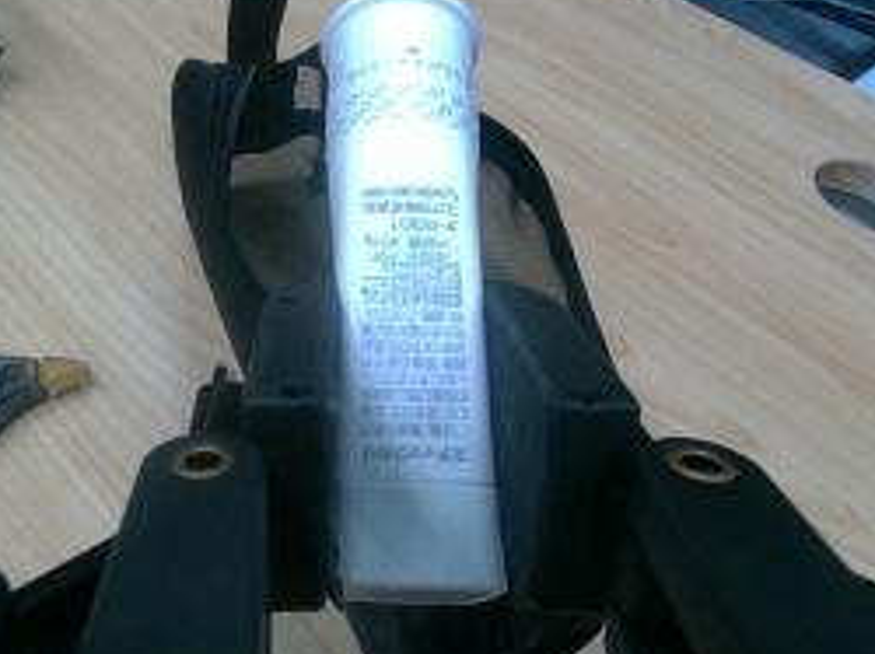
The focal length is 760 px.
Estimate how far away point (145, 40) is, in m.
0.362
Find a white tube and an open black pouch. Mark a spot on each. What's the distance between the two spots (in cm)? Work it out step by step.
White tube: pixel (404, 222), depth ≈ 11.0 cm
Open black pouch: pixel (267, 155), depth ≈ 28.9 cm
Gap in the image plane ≈ 5.8 cm
Depth gap = 28.9 - 11.0 = 17.9 cm
Distance = √(gap in the image plane² + depth gap²) = √(5.8² + 17.9²) = 18.8 cm
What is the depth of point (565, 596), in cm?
8.1
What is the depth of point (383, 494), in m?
0.093
